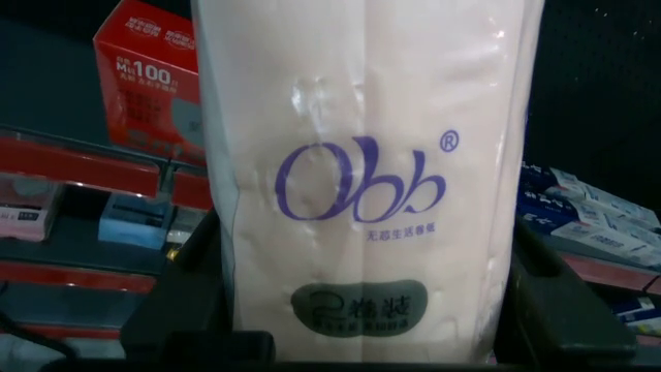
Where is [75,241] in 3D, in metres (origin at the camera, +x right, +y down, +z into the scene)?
(-0.460, 0.104, 0.631)

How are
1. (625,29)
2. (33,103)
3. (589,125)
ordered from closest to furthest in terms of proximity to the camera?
(33,103) < (625,29) < (589,125)

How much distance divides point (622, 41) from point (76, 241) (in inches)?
39.77

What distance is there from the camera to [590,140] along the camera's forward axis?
2.396 feet

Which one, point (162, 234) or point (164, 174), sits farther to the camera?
point (162, 234)

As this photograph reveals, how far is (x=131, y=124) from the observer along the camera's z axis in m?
0.307

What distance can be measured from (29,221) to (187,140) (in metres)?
0.479

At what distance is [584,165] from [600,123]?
0.106 meters

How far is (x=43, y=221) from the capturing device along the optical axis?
59.8 centimetres

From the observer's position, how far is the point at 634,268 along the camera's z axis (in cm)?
59.8

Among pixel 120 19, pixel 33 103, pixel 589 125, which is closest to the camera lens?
pixel 120 19

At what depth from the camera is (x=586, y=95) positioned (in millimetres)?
643

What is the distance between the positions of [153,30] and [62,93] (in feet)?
0.486

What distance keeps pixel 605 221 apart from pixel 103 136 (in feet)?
2.358

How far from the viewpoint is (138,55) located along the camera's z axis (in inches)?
10.01

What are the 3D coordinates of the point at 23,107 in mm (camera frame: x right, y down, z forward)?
(-281, -72, 320)

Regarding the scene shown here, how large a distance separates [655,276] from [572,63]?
415 mm

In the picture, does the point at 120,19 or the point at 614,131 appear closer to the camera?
the point at 120,19

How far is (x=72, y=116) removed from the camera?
33.4 cm

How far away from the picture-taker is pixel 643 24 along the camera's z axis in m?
0.535

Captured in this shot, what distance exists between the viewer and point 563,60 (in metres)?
0.582

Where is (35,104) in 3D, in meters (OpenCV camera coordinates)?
(-0.275, -0.076, 0.326)

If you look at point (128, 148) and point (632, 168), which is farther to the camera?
point (632, 168)
